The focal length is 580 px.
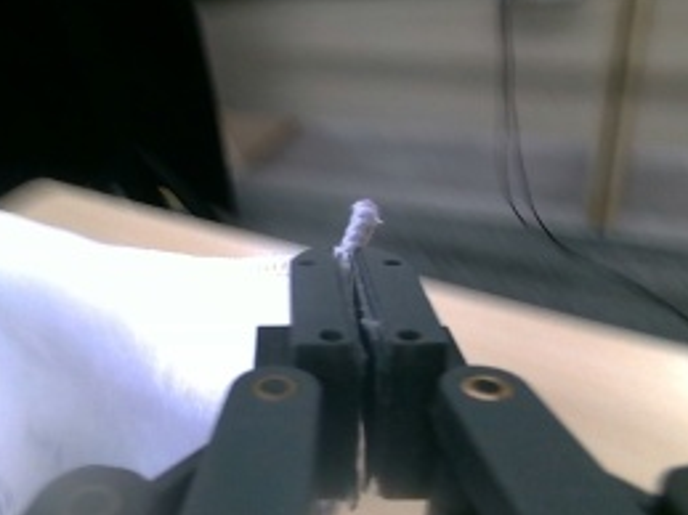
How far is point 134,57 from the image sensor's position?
4.129 ft

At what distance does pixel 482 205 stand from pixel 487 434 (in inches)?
64.54

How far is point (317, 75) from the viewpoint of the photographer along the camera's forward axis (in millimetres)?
1594

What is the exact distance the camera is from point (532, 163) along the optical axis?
4.936 ft

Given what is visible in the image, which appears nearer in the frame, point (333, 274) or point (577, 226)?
point (333, 274)

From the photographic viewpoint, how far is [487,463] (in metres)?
0.06

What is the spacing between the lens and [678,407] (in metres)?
0.34

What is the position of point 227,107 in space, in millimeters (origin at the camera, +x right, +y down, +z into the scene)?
(-373, -477, 1810)

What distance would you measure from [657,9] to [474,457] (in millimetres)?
1338

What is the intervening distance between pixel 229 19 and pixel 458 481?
1711 mm

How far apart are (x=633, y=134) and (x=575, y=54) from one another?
22.2 cm

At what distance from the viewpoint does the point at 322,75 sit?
1585mm

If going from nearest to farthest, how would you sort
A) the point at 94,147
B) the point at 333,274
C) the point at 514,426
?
1. the point at 514,426
2. the point at 333,274
3. the point at 94,147

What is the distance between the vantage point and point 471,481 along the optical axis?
0.205 feet

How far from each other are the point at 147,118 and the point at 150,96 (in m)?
0.05

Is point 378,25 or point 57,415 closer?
point 57,415

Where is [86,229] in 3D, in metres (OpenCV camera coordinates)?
(-0.278, -0.030, 0.600)

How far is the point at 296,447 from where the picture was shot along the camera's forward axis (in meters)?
0.06

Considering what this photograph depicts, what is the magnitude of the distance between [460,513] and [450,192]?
1702 mm

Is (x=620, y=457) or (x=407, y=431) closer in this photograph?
(x=407, y=431)

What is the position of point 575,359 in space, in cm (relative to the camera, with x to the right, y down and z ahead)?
(14.5, 6.4, 37.7)

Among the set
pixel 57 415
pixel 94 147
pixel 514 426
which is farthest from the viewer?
pixel 94 147

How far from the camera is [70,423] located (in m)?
0.16
